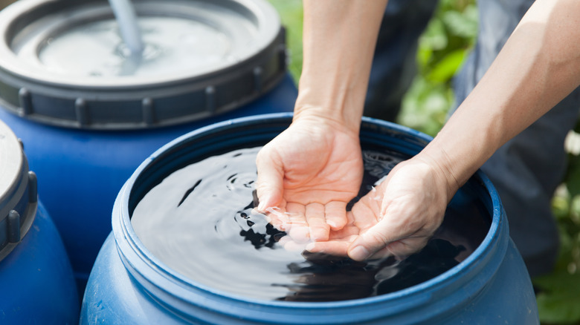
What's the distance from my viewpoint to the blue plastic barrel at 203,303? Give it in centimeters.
I'd say 93.6 centimetres.
